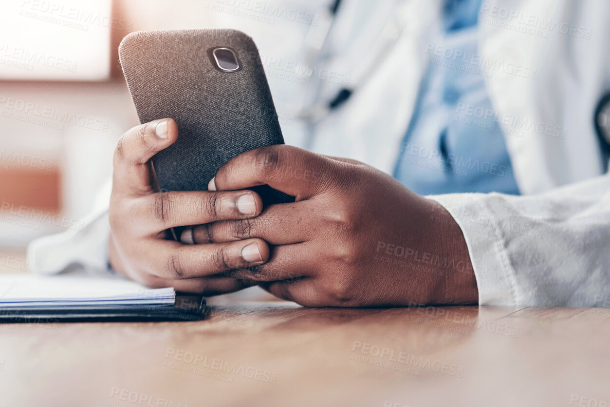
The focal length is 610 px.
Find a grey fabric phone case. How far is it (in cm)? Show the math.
Position in the image: (200, 102)
Edges: (152, 31), (269, 203)
Span in pixels = sqrt((269 - 152)^2 + (203 - 31)^2) = 208 px
Physical span ≈ 10.5 cm
Distance from the camera = focal length * physical span / span in pixels = 610 * 10.5 / 208 = 30.8 cm
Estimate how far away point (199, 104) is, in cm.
31.0
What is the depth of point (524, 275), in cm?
33.1
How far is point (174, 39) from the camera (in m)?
0.302
